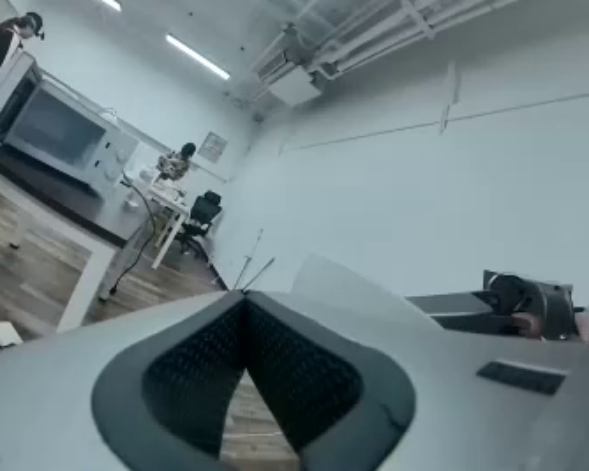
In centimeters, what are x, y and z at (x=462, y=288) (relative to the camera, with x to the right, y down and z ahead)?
(86.9, 30.8, 135.2)

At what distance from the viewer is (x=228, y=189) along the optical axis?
5019mm

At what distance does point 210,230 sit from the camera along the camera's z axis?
15.416 feet

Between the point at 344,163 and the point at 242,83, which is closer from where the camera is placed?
the point at 344,163

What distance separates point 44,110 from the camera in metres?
0.55

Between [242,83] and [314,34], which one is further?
[242,83]

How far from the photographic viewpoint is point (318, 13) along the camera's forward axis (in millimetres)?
2434

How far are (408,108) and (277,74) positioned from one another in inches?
76.02

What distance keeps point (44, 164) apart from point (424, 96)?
2533 millimetres

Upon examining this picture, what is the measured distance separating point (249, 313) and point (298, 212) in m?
2.75

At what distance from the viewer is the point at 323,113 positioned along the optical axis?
3240 mm

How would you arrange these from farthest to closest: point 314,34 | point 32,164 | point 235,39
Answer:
point 235,39
point 314,34
point 32,164

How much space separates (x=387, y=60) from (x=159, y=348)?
3298 millimetres

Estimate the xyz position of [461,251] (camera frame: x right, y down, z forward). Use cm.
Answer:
(91.0, 12.4, 142.1)

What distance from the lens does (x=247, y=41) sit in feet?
10.76

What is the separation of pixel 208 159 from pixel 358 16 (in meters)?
3.60

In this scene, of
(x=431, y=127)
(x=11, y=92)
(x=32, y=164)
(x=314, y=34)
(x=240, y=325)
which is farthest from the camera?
(x=314, y=34)

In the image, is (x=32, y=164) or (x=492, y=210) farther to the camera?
(x=492, y=210)

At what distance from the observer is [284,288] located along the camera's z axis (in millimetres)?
2520

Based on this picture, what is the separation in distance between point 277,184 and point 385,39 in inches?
84.69

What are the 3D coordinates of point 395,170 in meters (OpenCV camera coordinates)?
(0.795, -0.473, 2.001)

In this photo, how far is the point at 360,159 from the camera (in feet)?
7.76

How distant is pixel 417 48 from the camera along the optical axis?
216.2cm
